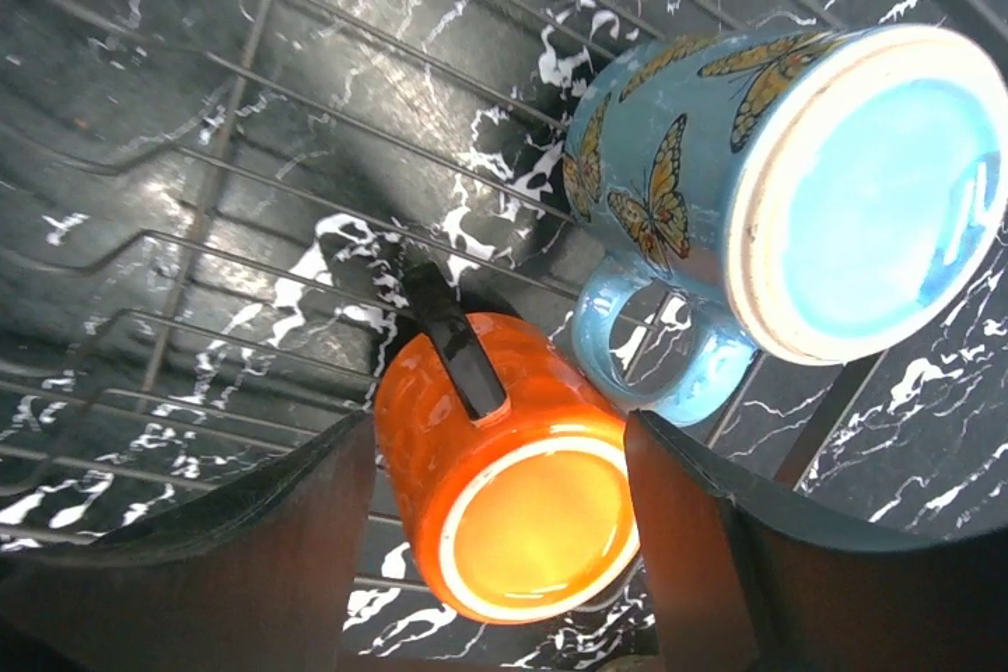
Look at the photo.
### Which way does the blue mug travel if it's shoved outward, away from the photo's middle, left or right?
right

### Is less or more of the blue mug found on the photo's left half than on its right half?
less

